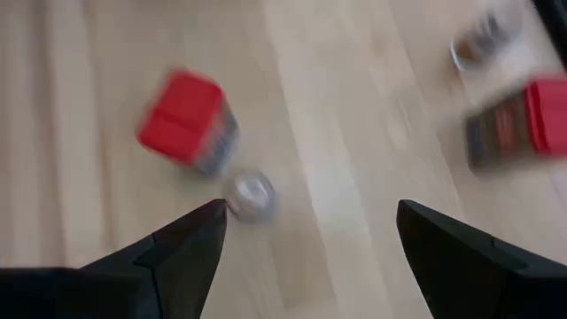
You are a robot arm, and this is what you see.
Sliding the lid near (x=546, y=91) straight sideways out of the frame, which way is the longer trip, right or left?
Left.
Which way should the lid slide to get farther from the centre of the photo, left or right?
Right.
